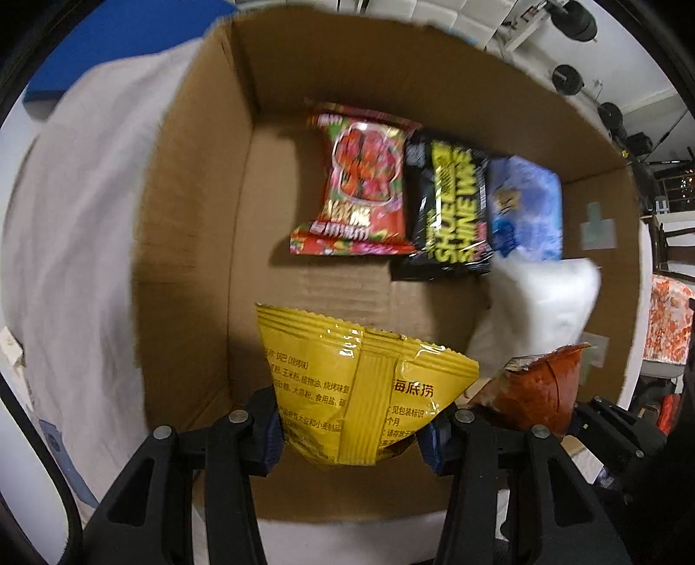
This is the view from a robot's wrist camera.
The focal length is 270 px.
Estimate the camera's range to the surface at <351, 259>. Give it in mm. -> approximately 188 mm
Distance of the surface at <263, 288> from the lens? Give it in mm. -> approximately 181 mm
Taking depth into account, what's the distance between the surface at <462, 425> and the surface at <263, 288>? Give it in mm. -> approximately 155 mm
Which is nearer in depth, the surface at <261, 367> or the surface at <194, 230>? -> the surface at <194, 230>
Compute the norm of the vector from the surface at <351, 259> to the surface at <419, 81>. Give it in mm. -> approximately 136 mm
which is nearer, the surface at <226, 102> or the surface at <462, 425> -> the surface at <462, 425>
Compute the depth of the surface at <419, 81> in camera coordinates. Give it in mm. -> approximately 129 mm
